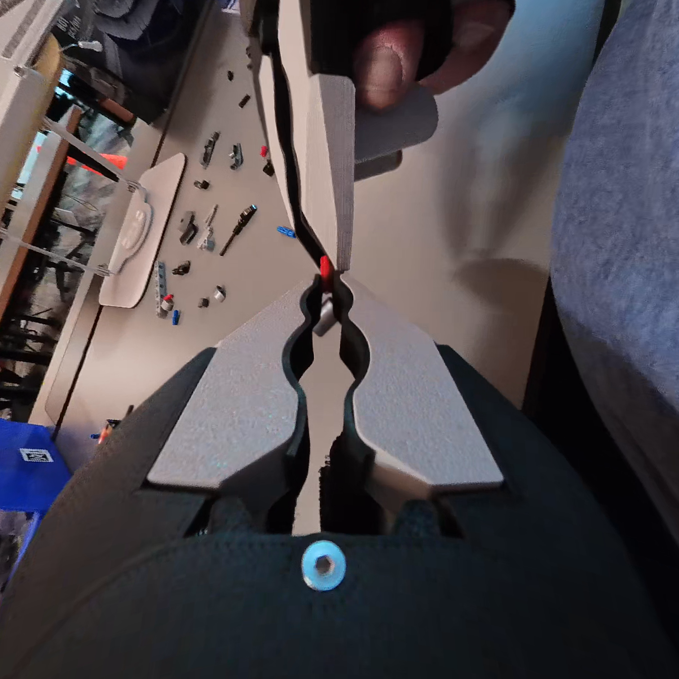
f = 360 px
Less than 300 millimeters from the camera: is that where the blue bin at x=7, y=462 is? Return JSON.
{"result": false}

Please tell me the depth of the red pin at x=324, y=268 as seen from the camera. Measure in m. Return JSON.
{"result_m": 0.139}

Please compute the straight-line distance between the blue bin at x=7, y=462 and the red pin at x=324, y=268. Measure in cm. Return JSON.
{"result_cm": 49.6}

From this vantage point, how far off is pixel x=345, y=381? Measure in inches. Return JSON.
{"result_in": 8.7}

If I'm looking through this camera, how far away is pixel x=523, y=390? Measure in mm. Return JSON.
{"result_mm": 163}

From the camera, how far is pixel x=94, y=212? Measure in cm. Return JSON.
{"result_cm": 372.3}

